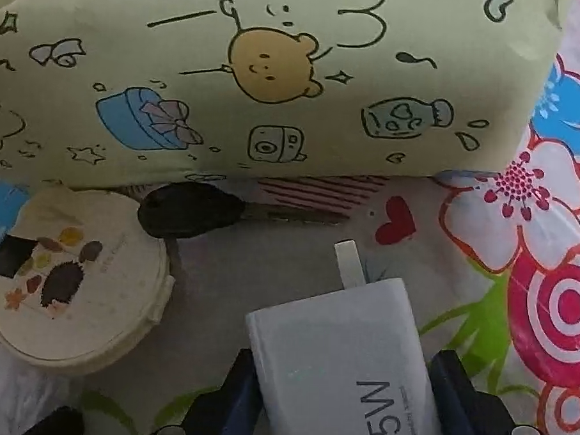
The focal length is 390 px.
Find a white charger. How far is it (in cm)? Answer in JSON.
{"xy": [341, 360], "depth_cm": 10.0}
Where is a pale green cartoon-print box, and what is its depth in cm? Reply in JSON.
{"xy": [163, 25], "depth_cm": 6.1}
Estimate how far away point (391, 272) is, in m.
0.131
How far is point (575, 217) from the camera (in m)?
0.135
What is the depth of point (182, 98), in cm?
8.4
